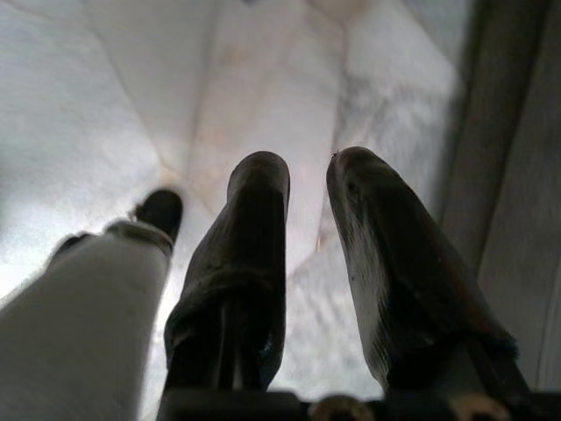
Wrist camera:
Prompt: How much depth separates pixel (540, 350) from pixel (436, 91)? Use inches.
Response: 10.9 in

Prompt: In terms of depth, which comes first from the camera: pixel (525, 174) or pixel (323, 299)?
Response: pixel (525, 174)

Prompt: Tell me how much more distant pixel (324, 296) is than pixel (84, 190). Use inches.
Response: 5.6 in

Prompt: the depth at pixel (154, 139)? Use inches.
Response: 23.5 in

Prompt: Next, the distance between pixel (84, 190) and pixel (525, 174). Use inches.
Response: 25.5 in

